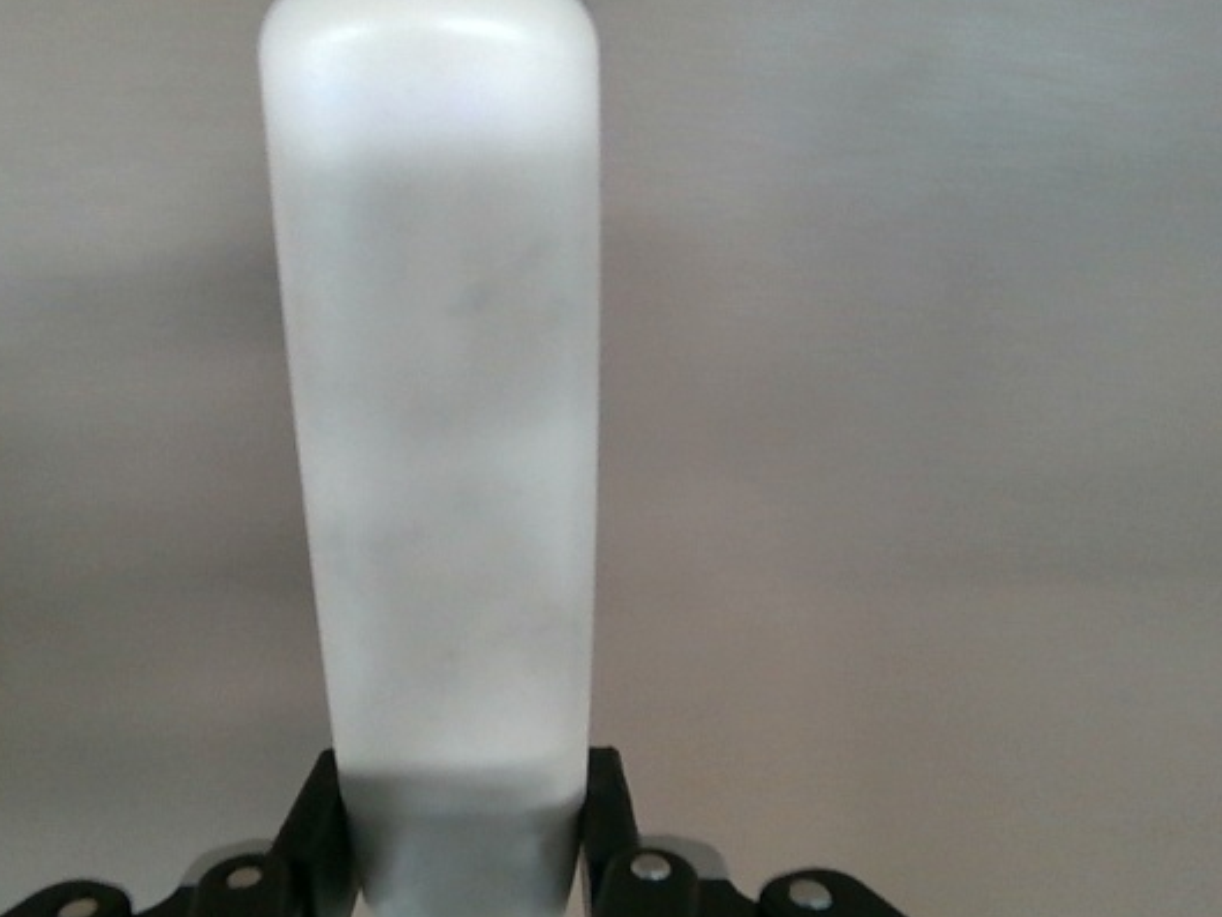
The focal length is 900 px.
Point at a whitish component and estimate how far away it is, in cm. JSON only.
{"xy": [433, 81], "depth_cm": 9.5}
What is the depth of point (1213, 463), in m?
0.263
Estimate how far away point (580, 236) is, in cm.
11.1
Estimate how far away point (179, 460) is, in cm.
30.0
